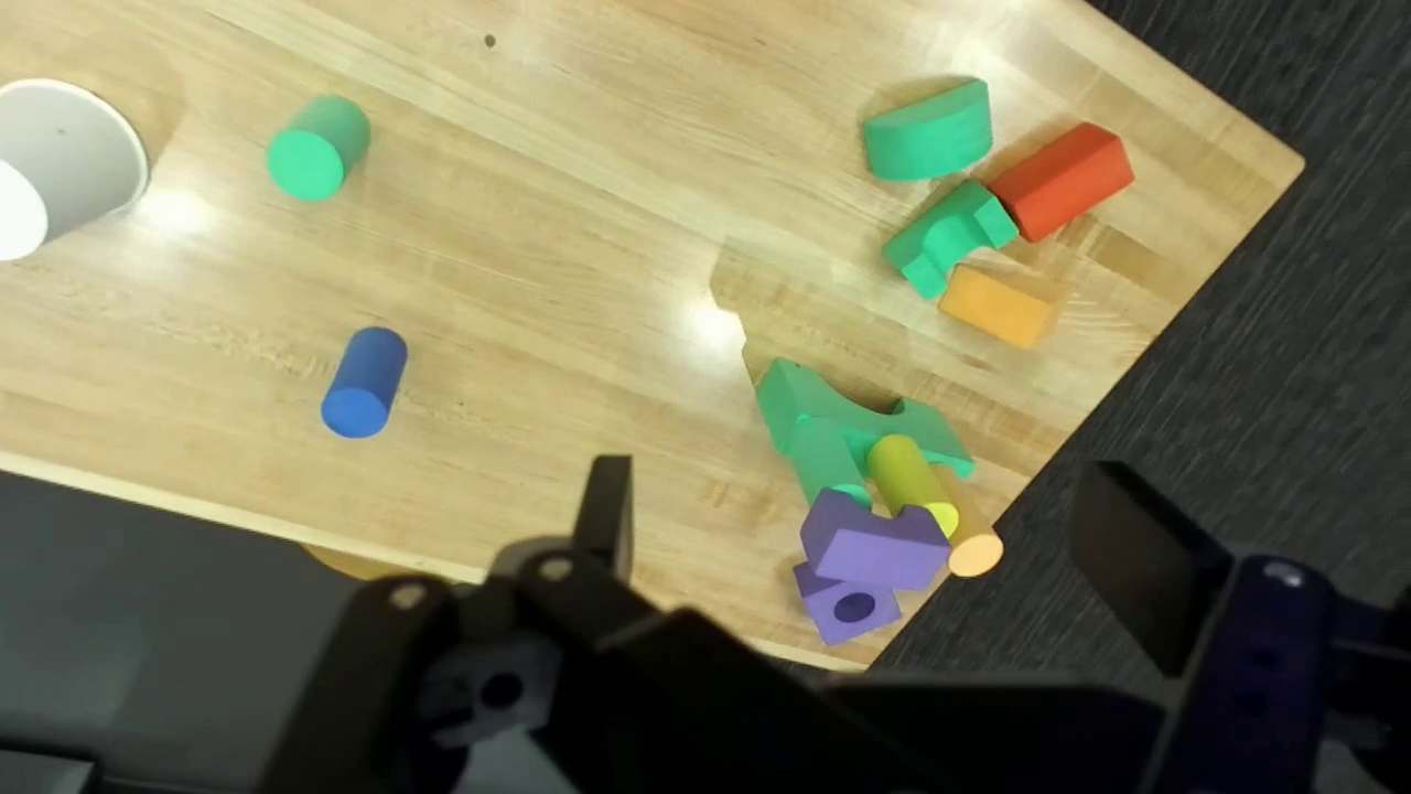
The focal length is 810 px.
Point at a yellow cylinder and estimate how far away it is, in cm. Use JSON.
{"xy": [912, 481], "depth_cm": 52.8}
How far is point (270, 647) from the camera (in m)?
2.032
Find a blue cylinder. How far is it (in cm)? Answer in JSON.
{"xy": [368, 376], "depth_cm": 49.9}
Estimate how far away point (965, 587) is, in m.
2.398
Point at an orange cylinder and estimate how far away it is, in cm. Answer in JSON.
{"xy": [976, 547], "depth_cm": 53.1}
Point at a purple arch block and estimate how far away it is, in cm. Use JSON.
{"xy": [871, 549], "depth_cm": 46.6}
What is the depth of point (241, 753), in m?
2.251
